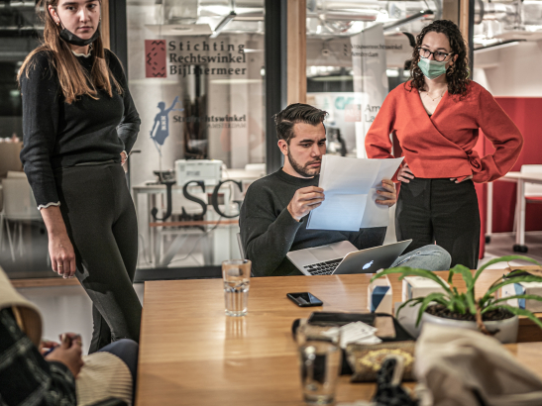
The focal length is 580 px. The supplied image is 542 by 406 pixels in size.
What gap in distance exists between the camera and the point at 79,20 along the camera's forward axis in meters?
1.91

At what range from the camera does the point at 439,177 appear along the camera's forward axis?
2.74 m

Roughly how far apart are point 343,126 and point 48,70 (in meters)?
3.19

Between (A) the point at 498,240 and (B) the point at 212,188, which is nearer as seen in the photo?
(B) the point at 212,188

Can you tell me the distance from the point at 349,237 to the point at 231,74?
8.59ft

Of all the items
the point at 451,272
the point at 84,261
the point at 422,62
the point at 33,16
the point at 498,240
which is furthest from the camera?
the point at 498,240

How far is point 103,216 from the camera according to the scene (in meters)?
1.95

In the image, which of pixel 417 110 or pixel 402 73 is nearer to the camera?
pixel 417 110

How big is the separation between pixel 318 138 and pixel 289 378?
4.83 ft

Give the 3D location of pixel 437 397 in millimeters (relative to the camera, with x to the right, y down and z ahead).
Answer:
(211, 247, 738)

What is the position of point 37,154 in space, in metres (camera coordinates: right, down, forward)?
(-0.77, -0.16, 1.86)

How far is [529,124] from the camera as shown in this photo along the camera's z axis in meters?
7.45

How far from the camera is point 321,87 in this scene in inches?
183

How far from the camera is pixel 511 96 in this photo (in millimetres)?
8006

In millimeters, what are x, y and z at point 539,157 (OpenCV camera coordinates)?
(3438, -578, 7515)

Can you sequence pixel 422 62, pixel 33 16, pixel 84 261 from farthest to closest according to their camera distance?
pixel 33 16 > pixel 422 62 > pixel 84 261

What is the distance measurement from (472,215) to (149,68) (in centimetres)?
278

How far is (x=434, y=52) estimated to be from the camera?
2.72m

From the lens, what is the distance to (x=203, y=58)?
4.54 meters

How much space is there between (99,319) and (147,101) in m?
2.65

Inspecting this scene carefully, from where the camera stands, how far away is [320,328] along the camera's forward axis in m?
1.17

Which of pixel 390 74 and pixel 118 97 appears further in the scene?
pixel 390 74

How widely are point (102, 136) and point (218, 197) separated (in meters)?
2.74
